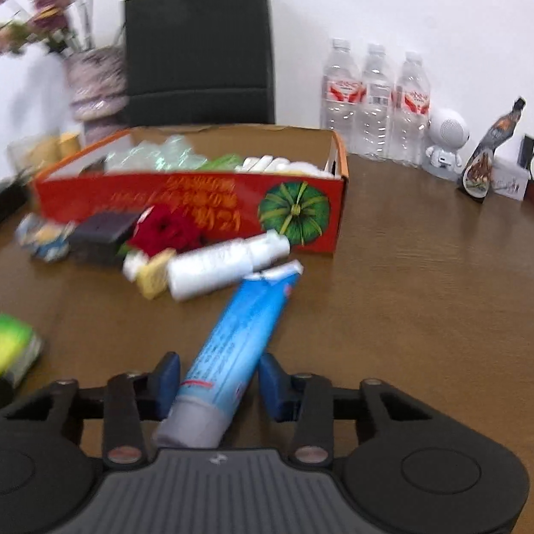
| deeper object, the white bottle @ (210, 268) vs the blue toothpaste tube | the white bottle |
| the red rose @ (163, 230) to the white bottle @ (210, 268) straight line | 5.8 cm |
| lens-to-red rose @ (163, 230) distance | 24.9 cm |
| the white bottle @ (210, 268) width (real) | 3.0 cm |
